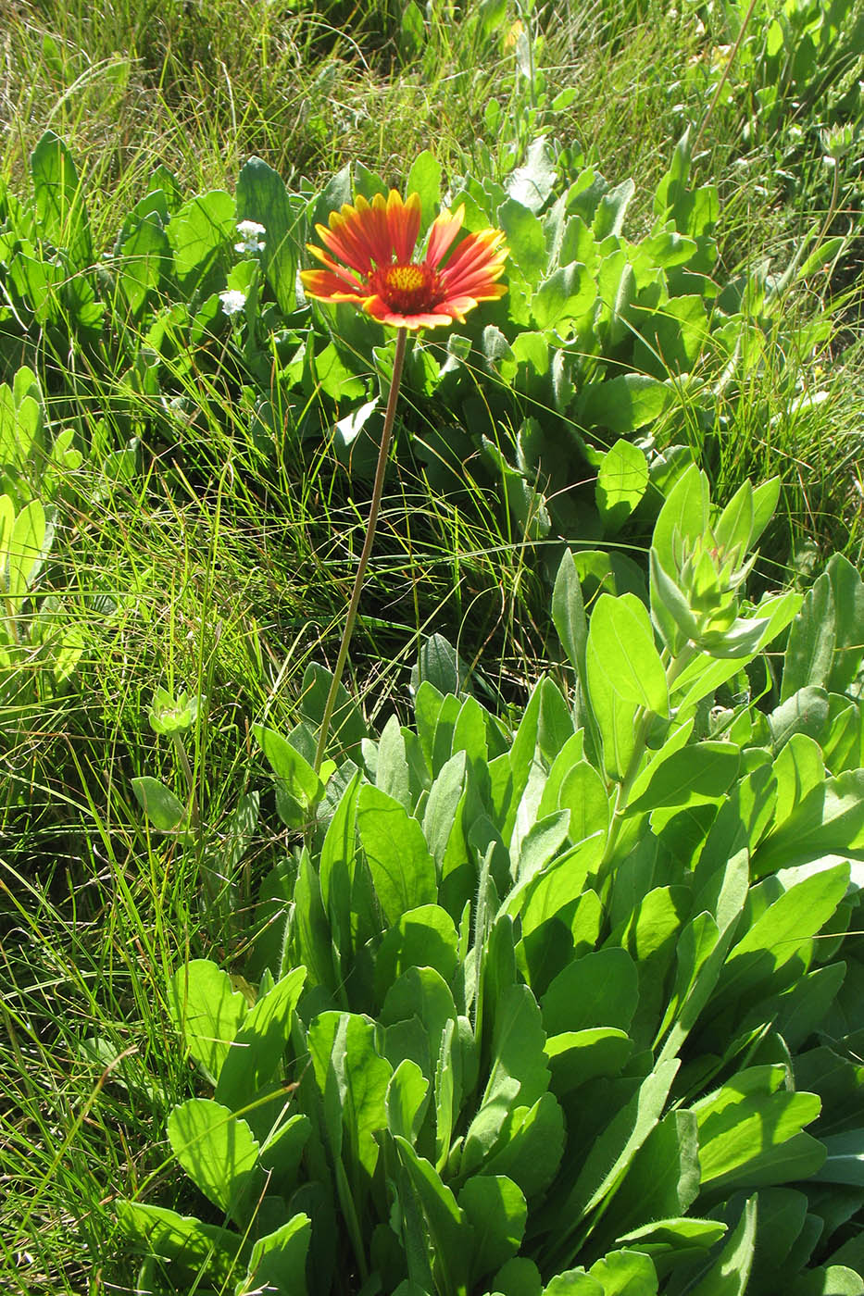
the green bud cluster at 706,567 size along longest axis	55 millimetres.
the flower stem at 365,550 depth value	533 millimetres.
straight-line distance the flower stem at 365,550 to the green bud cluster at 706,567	107 millimetres.
